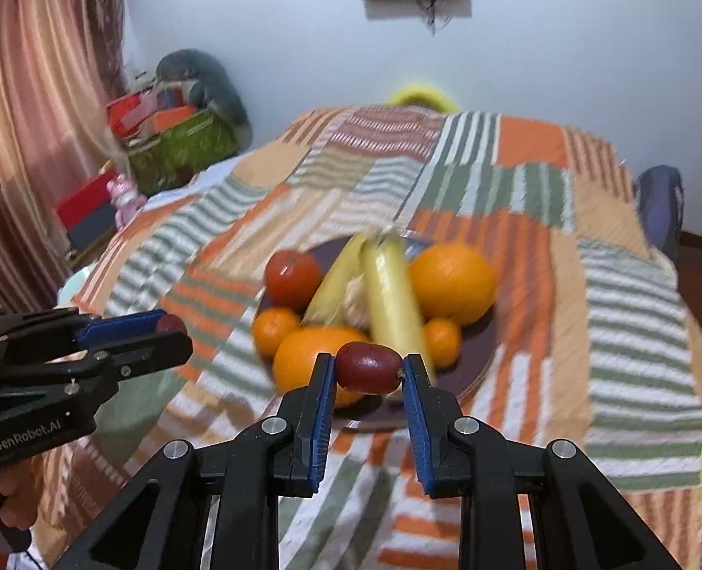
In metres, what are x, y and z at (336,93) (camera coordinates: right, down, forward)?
(-0.071, -0.850, 1.263)

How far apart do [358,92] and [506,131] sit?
986 millimetres

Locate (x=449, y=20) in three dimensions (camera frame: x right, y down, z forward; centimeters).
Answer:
(35.3, -99.9, 87.4)

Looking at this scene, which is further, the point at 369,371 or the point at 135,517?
the point at 369,371

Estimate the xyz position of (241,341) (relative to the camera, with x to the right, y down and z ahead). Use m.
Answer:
(-0.096, 0.049, 0.268)

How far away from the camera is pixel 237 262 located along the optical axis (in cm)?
34.3

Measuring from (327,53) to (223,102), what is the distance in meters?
0.580

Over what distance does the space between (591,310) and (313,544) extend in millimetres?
280

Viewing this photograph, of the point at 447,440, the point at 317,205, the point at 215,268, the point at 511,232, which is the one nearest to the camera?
the point at 447,440

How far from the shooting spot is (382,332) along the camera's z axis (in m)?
0.196

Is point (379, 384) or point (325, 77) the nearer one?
point (379, 384)

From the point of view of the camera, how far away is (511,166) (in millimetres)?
396

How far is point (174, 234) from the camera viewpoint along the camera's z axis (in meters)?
0.379

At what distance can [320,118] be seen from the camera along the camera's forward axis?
1.866 ft

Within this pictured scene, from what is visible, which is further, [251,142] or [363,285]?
[251,142]

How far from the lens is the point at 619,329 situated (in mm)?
205

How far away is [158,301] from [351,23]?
130.3 cm

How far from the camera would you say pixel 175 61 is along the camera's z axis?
1.183 m

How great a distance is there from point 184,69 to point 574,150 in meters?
1.667

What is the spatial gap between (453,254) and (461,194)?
20.5cm

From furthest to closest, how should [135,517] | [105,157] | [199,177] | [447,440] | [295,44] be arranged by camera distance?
[105,157]
[295,44]
[199,177]
[447,440]
[135,517]

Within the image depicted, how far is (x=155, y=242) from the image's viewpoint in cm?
37.3

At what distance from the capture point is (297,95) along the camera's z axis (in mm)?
1322
